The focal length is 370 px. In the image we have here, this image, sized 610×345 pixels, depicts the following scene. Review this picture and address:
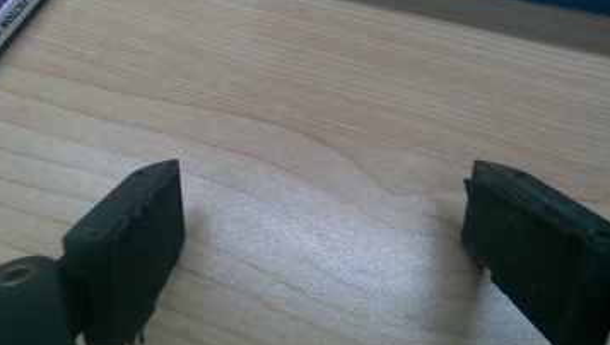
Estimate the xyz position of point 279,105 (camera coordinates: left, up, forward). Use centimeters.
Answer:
(0.9, 2.3, 12.3)

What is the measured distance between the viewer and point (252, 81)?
0.127m

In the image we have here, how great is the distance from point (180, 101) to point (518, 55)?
0.399 ft

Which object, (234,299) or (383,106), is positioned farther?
(383,106)

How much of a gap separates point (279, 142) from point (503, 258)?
0.068 m

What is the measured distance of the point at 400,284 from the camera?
99 mm

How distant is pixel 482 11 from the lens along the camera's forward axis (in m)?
0.145

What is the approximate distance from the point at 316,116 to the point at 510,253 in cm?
6.8

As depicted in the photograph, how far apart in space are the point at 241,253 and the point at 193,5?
0.101 metres

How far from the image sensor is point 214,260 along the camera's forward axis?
3.94 inches

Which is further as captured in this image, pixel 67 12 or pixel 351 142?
pixel 67 12

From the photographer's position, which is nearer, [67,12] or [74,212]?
[74,212]

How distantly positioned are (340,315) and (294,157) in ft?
0.153

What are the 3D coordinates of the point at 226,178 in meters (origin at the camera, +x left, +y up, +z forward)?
(0.024, -0.002, 0.111)

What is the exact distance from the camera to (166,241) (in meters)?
0.078

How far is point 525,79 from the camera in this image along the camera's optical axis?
0.131 m

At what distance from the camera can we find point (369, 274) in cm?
10.0

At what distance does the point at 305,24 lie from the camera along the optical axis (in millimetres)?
140

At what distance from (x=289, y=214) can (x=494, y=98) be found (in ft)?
0.264

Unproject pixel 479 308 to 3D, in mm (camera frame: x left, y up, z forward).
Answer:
(-44, -35, 97)

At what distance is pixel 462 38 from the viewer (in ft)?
0.455

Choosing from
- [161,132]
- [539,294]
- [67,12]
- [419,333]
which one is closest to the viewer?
[539,294]

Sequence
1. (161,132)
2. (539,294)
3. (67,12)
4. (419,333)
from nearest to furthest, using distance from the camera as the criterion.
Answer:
(539,294)
(419,333)
(161,132)
(67,12)
